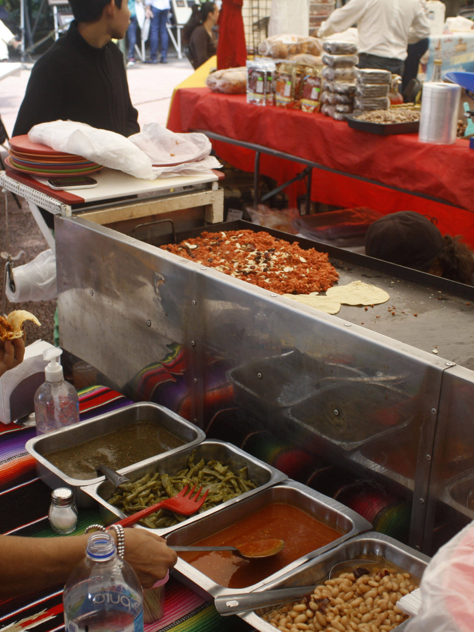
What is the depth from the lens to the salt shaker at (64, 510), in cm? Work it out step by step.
Edge pixels: (62, 487), (62, 534)
Actual size across the view ≈ 10.2 cm
Size in the image = 534 - 487 = 47 px
Focal length ≈ 670 px
Depth = focal length · actual size / size in the image = 670 · 10.2 / 47 = 145.4 cm
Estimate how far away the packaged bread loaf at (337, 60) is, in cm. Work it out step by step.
Edge pixels: (321, 58), (357, 62)
Actual size across the view ≈ 21.0 cm
Size in the image = √((357 - 321)² + (62 - 58)²) = 36 px
Depth = focal length · actual size / size in the image = 670 · 21.0 / 36 = 390.8 cm
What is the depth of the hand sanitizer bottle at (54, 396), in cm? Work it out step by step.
Edge pixels: (51, 347), (57, 429)
Actual size across the view ≈ 22.2 cm
Size in the image = √((57 - 51)² + (429 - 347)²) = 82 px
Depth = focal length · actual size / size in the image = 670 · 22.2 / 82 = 181.4 cm
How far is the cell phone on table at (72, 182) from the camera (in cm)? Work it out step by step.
Edge pixels: (49, 184), (97, 181)
Actual size across the view ≈ 16.7 cm
Size in the image = √((97 - 49)² + (184 - 181)²) = 48 px
Depth = focal length · actual size / size in the image = 670 · 16.7 / 48 = 233.1 cm
